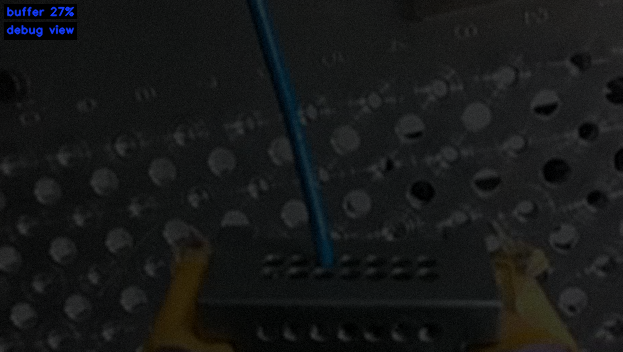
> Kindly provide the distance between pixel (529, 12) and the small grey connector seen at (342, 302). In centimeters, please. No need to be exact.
15 centimetres.
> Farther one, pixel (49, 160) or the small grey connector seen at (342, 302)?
Pixel (49, 160).
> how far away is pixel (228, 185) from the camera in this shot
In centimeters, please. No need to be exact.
26 centimetres.
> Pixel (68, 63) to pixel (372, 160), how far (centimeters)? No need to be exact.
10 centimetres.
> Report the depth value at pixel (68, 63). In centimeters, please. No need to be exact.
26 centimetres.
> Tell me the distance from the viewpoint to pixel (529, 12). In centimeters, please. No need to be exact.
23 centimetres.
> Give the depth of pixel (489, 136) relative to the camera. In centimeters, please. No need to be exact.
24 centimetres.
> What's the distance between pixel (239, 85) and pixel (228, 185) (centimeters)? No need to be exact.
3 centimetres.
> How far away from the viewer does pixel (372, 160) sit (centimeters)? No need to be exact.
25 centimetres.
